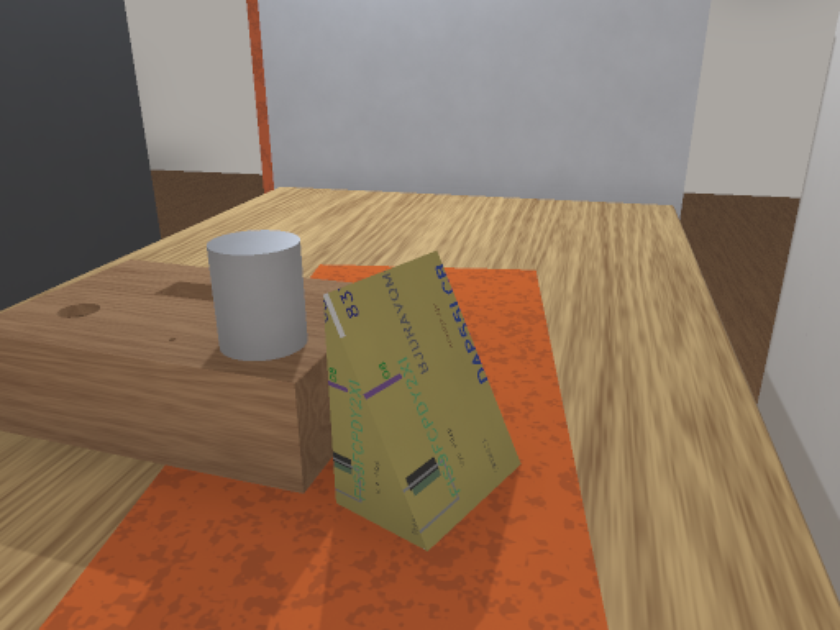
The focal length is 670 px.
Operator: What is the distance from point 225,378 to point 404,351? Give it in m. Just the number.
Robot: 0.090
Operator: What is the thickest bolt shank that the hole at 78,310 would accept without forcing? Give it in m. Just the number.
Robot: 0.024
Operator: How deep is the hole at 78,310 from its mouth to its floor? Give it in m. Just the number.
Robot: 0.007
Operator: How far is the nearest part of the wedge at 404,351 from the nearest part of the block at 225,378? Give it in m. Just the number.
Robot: 0.019
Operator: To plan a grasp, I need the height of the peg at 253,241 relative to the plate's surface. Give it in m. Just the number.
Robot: 0.056
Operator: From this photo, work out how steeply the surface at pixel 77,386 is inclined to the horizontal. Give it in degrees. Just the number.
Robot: 90
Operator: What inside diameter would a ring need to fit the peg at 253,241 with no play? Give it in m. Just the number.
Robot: 0.047
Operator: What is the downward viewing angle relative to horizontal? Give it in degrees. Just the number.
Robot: 22
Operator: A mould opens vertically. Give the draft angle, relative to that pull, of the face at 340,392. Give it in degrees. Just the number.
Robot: 0
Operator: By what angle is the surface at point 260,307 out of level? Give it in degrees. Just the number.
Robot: 90
